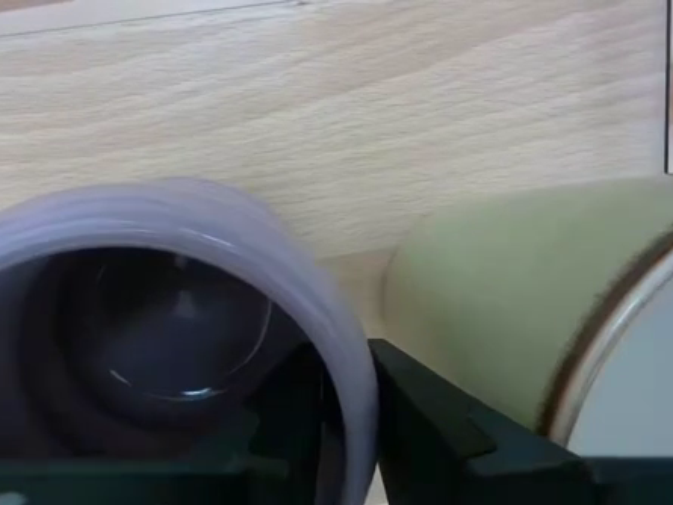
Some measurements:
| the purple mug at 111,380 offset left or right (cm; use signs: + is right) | -6.8 |
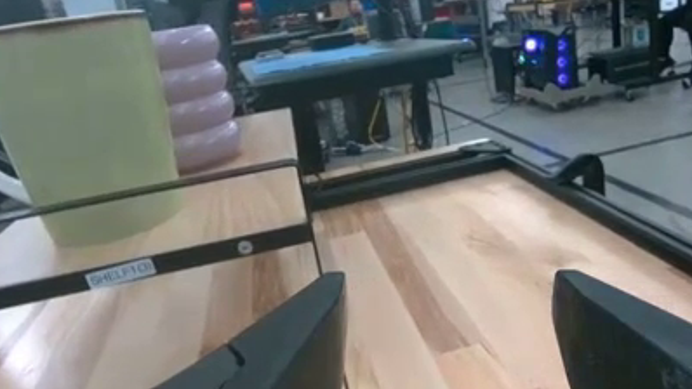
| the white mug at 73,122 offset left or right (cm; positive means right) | -18.0 |
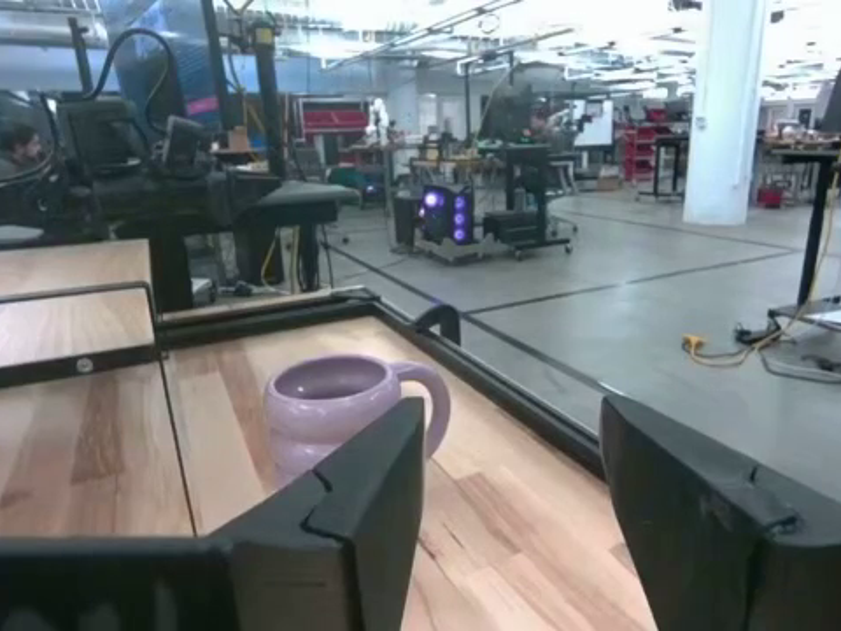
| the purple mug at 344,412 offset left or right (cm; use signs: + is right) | -7.8 |
